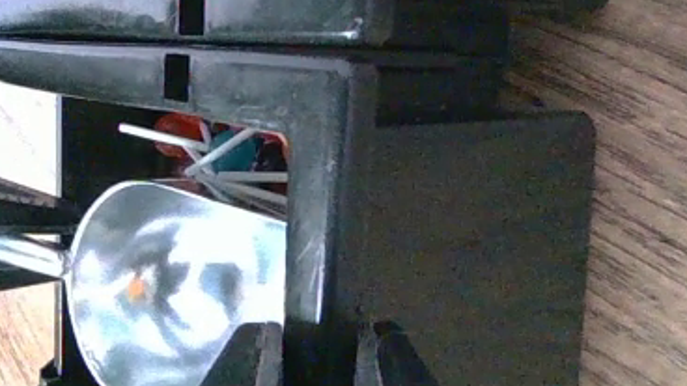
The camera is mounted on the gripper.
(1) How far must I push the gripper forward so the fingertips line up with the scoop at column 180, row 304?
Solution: About 2.6 in.
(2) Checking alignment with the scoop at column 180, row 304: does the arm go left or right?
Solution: I'd say left.
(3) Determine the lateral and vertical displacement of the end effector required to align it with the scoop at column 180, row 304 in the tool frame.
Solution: Move 1.3 in left and 1.9 in down.
